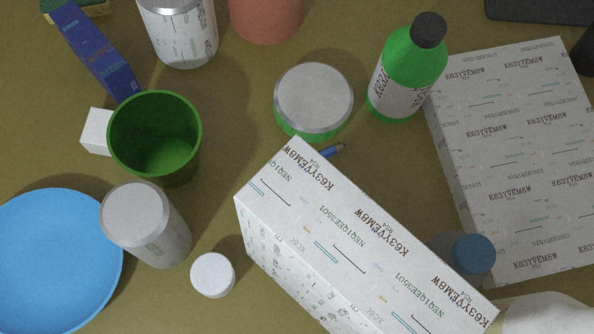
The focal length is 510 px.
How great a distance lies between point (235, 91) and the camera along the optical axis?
57.0cm

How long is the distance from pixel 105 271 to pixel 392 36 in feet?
1.16

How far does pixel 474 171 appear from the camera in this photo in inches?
20.52

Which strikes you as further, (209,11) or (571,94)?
(571,94)

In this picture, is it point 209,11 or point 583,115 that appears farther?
point 583,115

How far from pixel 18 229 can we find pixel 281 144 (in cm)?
27.5

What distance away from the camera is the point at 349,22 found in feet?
1.99

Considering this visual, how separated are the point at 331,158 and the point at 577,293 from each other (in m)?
0.29

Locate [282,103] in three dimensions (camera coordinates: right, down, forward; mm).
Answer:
(-16, -67, 530)

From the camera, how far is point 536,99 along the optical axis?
55.2 cm

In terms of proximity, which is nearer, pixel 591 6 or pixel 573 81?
pixel 573 81

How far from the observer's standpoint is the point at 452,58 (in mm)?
563

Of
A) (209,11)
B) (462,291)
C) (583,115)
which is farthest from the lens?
(583,115)

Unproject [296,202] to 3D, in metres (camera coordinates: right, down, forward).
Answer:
(-0.001, 0.021, 0.303)

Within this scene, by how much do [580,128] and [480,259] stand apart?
260 millimetres

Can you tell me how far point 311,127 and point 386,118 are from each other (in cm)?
9.2

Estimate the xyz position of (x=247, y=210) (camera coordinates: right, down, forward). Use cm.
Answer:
(-2.9, 2.6, 30.3)

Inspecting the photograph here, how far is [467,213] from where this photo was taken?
0.52 meters

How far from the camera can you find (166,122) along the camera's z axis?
0.52 metres

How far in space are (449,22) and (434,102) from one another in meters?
0.13

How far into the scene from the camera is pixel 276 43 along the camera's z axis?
0.59 meters

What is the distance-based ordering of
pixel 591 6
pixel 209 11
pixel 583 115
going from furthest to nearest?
1. pixel 591 6
2. pixel 583 115
3. pixel 209 11

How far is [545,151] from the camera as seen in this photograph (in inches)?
20.99
